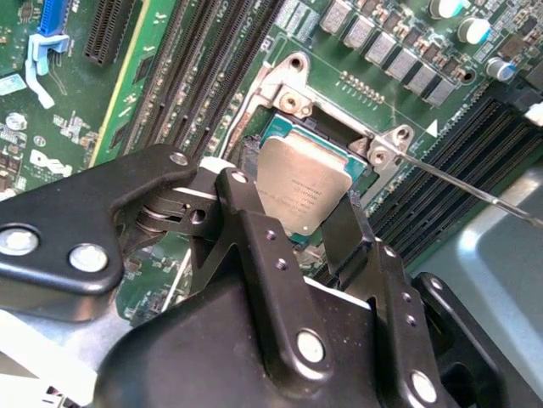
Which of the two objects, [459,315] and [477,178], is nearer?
[459,315]

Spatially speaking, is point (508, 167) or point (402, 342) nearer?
point (402, 342)

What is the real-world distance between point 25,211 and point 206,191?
5.2cm

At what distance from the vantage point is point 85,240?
0.204ft

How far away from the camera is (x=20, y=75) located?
0.135 metres

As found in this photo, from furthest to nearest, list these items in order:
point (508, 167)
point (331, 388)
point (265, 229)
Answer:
point (508, 167), point (265, 229), point (331, 388)

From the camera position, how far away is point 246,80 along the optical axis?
0.440 feet

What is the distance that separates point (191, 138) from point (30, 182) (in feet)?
0.284

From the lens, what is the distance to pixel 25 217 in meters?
0.060

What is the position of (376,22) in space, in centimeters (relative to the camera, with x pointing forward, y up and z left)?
(12.2, 6.6, -3.9)

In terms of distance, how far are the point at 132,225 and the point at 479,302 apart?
15.1 centimetres

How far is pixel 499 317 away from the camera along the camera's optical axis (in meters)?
0.141

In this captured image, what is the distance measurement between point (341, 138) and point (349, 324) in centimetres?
8.9

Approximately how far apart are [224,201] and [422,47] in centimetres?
9.6

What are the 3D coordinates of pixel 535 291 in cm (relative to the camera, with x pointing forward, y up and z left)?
(13.6, -3.7, -10.9)

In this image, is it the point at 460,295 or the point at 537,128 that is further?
the point at 460,295

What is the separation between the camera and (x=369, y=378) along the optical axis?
0.071 meters

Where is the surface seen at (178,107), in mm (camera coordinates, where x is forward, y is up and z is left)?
(139, 39, 38)

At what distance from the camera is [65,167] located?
0.158 meters

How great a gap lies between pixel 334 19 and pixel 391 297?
0.311ft

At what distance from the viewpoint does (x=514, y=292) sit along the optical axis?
14.3cm

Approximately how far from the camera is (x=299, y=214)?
6.10 inches

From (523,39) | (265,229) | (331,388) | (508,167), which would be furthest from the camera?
(508,167)
